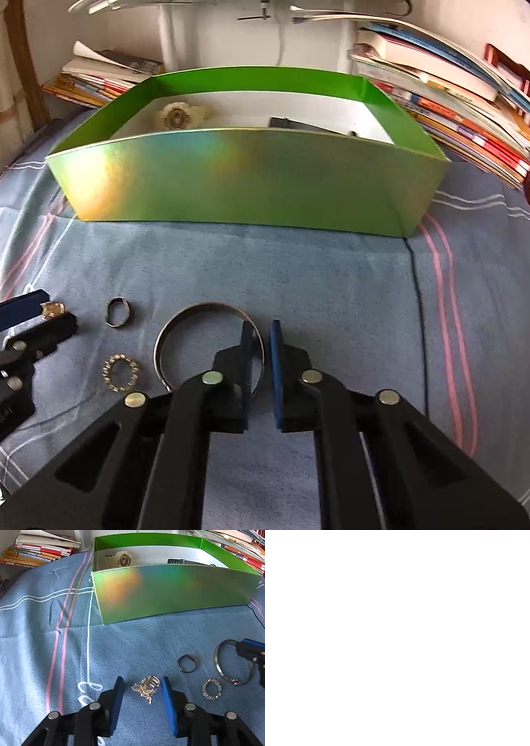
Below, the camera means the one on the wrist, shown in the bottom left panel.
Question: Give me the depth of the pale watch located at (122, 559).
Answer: 24.2 centimeters

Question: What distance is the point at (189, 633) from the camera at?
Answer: 16.4 centimeters

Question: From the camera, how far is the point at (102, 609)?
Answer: 15.4 centimeters

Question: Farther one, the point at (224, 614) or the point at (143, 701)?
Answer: the point at (224, 614)

